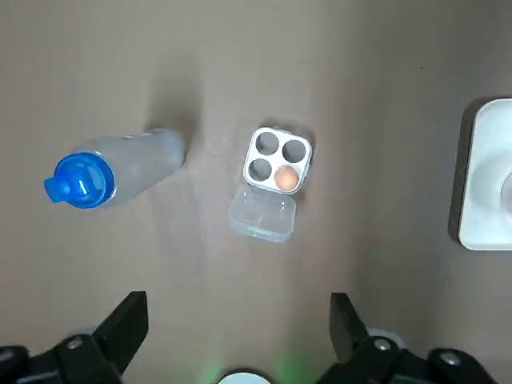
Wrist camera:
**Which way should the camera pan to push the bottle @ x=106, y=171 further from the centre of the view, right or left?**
right

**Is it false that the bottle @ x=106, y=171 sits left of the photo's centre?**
no

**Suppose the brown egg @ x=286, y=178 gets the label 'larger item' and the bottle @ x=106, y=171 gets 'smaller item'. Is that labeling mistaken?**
yes

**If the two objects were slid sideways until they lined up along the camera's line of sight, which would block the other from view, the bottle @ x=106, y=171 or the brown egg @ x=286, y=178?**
the bottle

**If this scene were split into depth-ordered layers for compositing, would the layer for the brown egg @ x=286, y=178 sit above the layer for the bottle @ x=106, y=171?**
no

